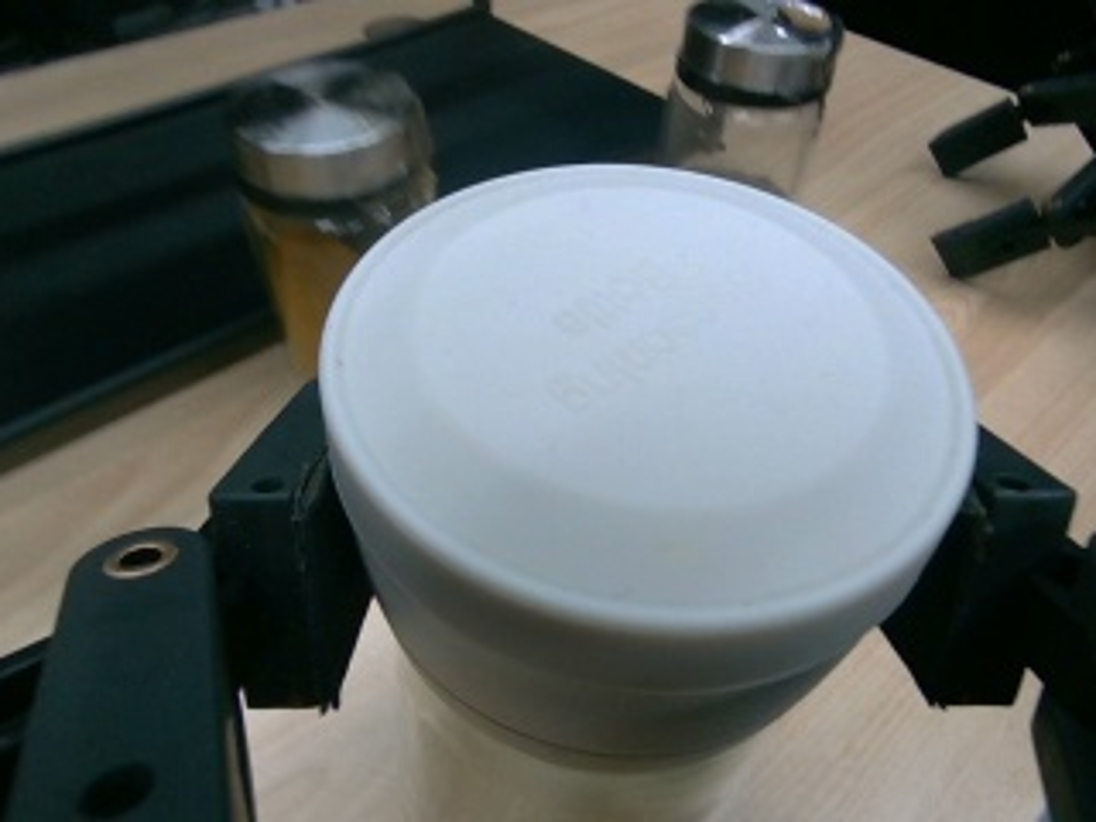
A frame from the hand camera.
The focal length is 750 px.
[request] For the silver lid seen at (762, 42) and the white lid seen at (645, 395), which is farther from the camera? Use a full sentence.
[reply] Depth comparison of the silver lid seen at (762, 42) and the white lid seen at (645, 395): the farther is the silver lid.
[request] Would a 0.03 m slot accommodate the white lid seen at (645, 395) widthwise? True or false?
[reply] false
